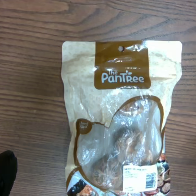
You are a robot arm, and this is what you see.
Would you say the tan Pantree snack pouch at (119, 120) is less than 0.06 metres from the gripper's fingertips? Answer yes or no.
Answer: No
